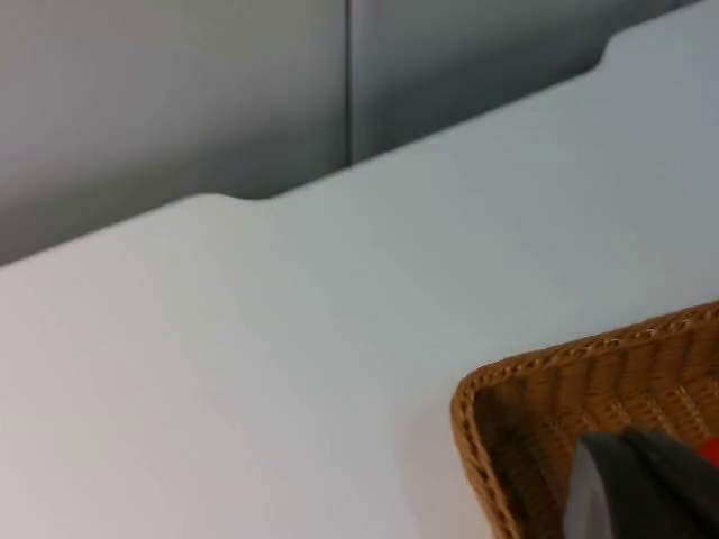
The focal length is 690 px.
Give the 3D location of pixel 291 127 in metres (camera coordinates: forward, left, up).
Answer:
(0.600, 0.063, 0.135)

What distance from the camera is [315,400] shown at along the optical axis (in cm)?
48.3

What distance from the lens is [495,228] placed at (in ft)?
1.831

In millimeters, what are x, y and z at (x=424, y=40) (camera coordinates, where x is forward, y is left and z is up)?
(588, -51, 205)

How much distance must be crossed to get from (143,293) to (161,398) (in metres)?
0.085

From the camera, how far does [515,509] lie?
44.3 cm

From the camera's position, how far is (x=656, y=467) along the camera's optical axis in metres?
0.103

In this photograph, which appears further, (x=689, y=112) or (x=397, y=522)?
(x=689, y=112)

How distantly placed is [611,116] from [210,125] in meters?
0.350

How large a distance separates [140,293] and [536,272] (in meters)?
0.303

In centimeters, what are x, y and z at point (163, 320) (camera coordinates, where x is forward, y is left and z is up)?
(50.9, 14.8, -2.9)

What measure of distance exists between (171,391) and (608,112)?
44.2 centimetres

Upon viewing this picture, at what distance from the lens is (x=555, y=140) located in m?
0.603

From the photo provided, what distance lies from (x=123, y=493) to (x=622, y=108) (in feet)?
1.695

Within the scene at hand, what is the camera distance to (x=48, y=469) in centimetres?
45.7

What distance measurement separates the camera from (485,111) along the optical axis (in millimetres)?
711

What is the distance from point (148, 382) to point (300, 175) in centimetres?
26.2

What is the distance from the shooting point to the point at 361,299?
1.719 feet

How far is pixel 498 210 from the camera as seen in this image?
0.567 meters
